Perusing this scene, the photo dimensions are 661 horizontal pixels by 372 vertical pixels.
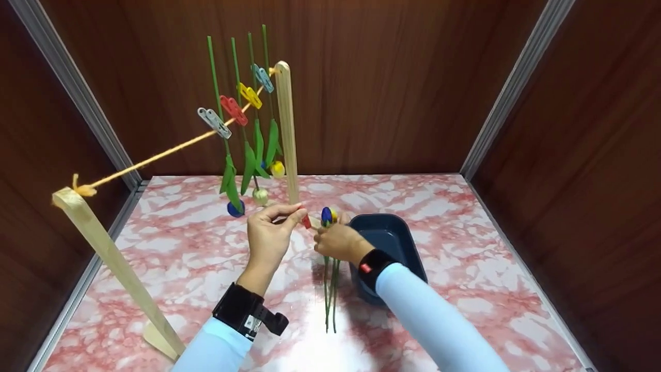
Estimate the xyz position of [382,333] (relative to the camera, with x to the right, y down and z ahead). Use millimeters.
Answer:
(127, 321, 603)

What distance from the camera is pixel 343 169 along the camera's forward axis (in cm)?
100.6

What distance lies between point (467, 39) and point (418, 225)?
20.79 inches

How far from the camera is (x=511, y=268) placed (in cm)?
73.8

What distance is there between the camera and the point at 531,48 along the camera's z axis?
0.735 metres

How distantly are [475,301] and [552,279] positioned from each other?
259 mm

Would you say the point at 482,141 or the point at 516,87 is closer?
the point at 516,87

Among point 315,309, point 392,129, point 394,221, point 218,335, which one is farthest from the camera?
point 392,129

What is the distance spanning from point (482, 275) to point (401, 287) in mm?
411

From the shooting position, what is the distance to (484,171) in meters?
0.984

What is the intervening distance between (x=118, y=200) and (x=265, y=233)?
70.8cm

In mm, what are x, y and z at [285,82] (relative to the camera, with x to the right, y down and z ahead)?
(-74, -197, 504)

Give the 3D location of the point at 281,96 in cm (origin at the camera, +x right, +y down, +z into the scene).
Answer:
(-8.4, -17.9, 52.8)

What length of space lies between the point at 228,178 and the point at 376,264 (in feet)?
0.995

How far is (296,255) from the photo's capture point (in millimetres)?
733

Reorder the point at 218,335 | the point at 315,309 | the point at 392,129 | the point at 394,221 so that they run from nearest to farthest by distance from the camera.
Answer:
the point at 218,335, the point at 315,309, the point at 394,221, the point at 392,129

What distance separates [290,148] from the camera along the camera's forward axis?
62.2 centimetres

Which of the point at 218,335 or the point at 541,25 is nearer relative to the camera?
the point at 218,335

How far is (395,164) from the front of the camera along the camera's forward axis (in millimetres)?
1014

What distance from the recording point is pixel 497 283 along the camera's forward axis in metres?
0.703

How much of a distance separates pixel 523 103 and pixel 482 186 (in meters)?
0.312

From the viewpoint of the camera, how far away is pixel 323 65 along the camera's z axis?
73.6 centimetres

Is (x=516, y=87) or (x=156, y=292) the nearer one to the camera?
(x=156, y=292)
